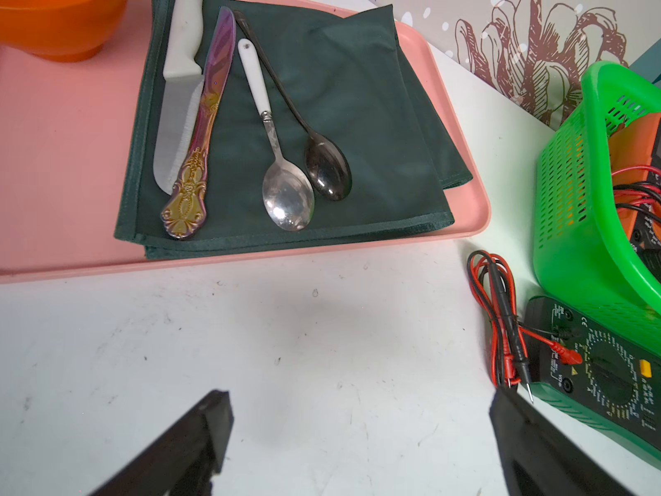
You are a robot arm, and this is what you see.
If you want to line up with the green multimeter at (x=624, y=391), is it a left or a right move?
Right.
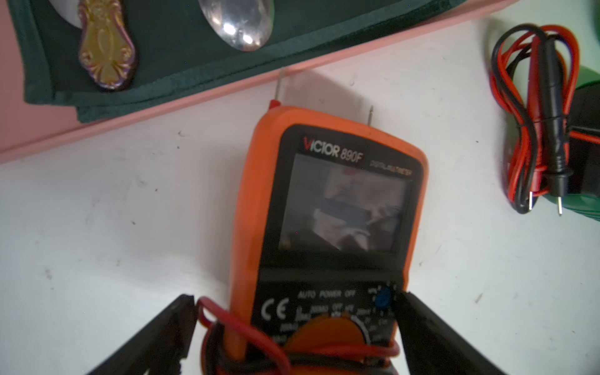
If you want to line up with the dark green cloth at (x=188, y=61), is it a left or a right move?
Left.
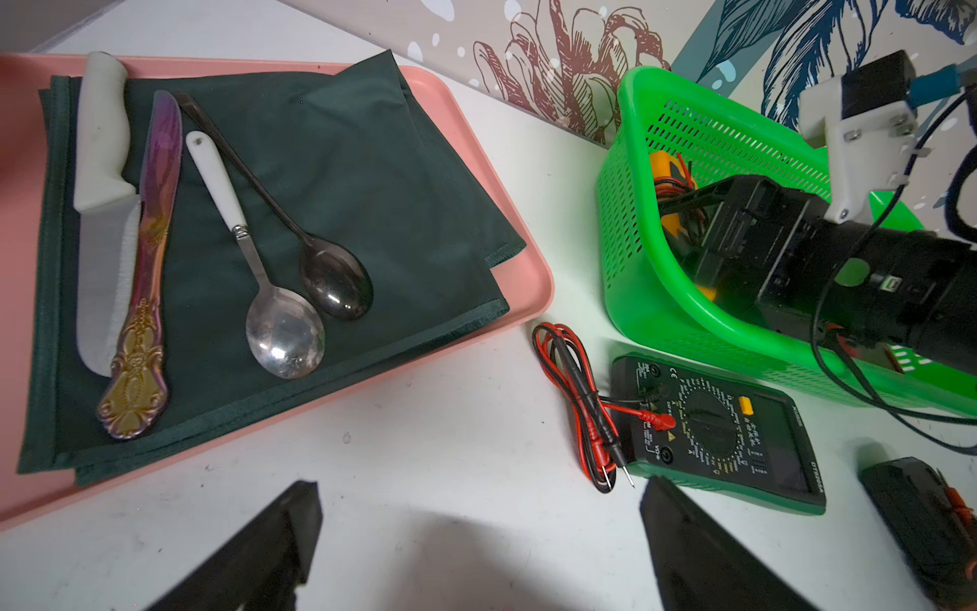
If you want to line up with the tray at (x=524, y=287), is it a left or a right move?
Right.
